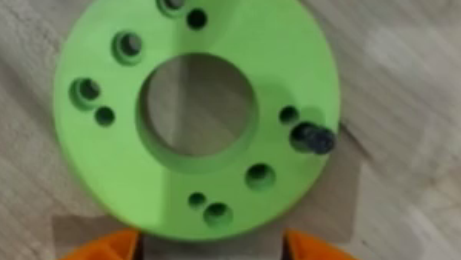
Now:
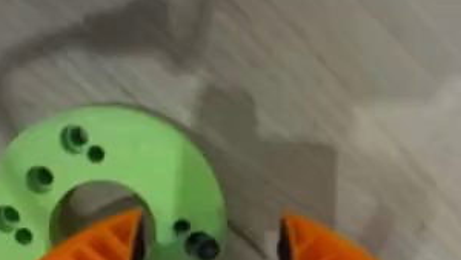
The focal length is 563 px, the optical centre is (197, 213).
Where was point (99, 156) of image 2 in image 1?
[200, 22]
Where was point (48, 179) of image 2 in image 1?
[137, 48]
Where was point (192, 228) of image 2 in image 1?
[301, 117]
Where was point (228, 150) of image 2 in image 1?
[343, 27]
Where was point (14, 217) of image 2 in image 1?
[94, 93]
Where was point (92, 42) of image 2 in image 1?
out of view
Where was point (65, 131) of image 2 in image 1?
out of view
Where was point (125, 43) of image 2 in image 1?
out of view
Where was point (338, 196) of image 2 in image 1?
out of view
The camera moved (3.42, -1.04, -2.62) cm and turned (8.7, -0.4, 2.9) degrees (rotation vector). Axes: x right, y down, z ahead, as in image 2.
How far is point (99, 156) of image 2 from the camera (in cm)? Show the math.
Same point in image 1: (200, 22)
Lens distortion: small
With the camera's turn undone = (200, 22) rotated by (-8.7, 0.4, -2.9) degrees = (197, 113)
Shift in x = 197 - 99 = 98 px
Pixels from centre = 197 - 197 = 0 px
Depth = (focal length * move right - pixels from centre * move ahead) / shift = (563 * 3.42 - 0 * (-2.62)) / 98 = (1925.46 - 0) / 98 = 1925.46 / 98 = 19.6 cm
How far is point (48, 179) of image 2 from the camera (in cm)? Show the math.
Same point in image 1: (137, 48)
Lens distortion: small
With the camera's turn undone = (137, 48) rotated by (-8.7, 0.4, -2.9) degrees = (137, 141)
Shift in x = 137 - 48 = 89 px
Pixels from centre = 137 - 197 = -60 px
Depth = (focal length * move right - pixels from centre * move ahead) / shift = (563 * 3.42 - (-60) * (-2.62)) / 89 = (1925.46 - 157.2) / 89 = 1768.26 / 89 = 19.9 cm
